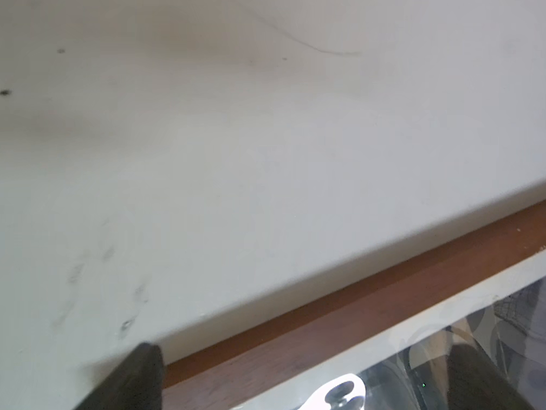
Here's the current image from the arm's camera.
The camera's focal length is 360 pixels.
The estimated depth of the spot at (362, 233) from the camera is 19cm.
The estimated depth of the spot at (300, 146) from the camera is 18cm.
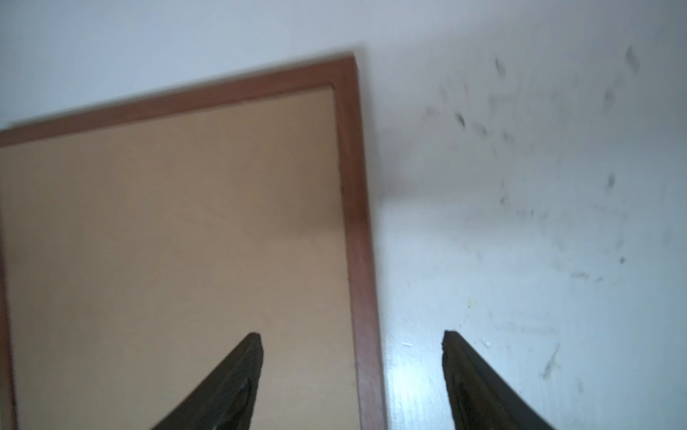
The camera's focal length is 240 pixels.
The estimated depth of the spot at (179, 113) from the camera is 18cm.
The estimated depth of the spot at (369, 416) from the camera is 16cm.
